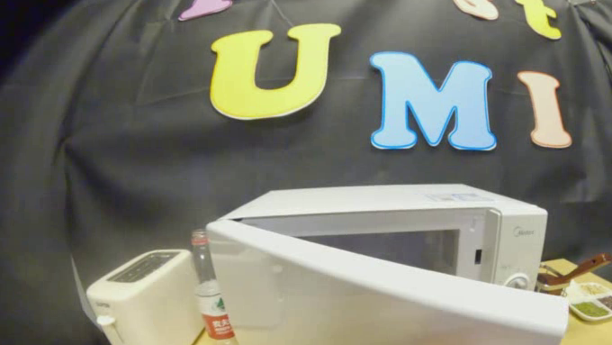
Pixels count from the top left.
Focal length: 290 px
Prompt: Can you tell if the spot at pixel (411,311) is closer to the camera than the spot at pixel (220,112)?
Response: yes

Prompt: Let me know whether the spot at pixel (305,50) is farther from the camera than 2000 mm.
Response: no

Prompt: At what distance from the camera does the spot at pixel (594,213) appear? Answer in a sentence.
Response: Its depth is about 601 mm.

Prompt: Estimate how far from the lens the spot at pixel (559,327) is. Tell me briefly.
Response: About 66 mm from the camera.

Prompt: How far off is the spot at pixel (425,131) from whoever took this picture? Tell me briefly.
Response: Approximately 707 mm.

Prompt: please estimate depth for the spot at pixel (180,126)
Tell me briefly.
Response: 712 mm or so.

